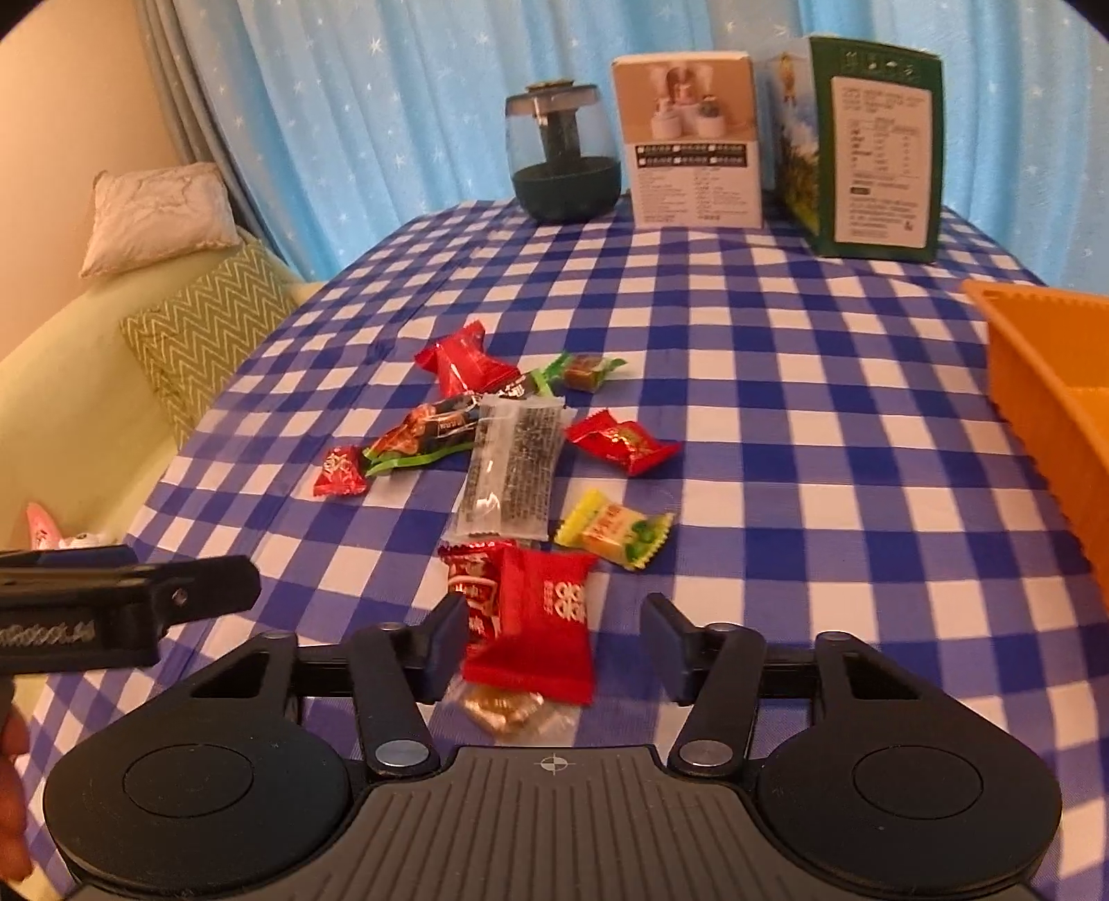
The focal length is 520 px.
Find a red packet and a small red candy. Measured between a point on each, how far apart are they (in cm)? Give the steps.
Red packet: pixel (625, 445), depth ≈ 24.0 cm
Small red candy: pixel (340, 477), depth ≈ 27.3 cm
Difference in the image plane ≈ 15.2 cm
Depth difference = 27.3 − 24.0 = 3.3 cm
Total distance = √(difference in the image plane² + depth difference²) = √(15.2² + 3.3²) = 15.6 cm
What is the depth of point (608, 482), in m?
0.25
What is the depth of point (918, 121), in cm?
26.7
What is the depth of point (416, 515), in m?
0.26
